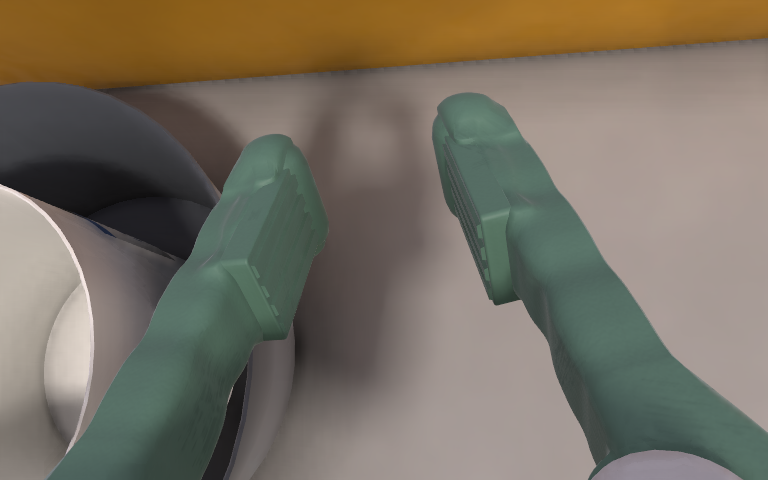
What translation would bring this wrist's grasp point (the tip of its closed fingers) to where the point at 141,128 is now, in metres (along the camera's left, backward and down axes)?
(0.111, -0.135, -0.036)

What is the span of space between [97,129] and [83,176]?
0.057m

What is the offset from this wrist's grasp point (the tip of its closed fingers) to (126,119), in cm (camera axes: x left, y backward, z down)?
(11.8, -13.5, -4.0)

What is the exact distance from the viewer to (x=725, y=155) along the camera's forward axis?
11.71 inches

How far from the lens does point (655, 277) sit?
0.294 metres

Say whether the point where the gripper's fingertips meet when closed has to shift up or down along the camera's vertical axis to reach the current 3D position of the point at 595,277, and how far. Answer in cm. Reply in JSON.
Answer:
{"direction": "down", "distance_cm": 2.1}

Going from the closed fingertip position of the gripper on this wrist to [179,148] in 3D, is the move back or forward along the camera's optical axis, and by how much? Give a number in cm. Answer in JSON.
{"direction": "forward", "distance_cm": 10.7}

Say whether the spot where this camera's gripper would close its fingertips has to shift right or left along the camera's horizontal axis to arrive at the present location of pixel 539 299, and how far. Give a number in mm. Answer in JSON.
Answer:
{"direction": "right", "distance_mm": 26}

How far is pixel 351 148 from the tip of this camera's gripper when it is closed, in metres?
0.214

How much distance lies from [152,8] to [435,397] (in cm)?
24.7

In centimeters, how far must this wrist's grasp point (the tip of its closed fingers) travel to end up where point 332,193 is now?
21.0

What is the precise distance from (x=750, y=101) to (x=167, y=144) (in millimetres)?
291

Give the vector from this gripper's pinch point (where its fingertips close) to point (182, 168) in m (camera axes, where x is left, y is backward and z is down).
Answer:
(0.101, -0.162, -0.021)

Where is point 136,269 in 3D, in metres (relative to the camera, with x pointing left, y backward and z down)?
(0.109, -0.256, 0.013)

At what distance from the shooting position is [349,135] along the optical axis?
34.7cm

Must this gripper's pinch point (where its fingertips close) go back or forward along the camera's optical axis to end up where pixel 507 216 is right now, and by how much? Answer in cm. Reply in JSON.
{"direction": "back", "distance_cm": 3.9}

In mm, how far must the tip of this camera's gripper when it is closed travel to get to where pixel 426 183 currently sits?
198

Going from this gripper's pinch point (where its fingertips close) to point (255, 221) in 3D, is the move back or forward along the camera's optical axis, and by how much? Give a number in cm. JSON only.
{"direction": "back", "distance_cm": 2.4}

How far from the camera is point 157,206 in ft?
1.194

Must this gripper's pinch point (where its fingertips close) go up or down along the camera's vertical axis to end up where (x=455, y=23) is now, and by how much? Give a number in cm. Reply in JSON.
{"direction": "up", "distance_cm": 9.5}
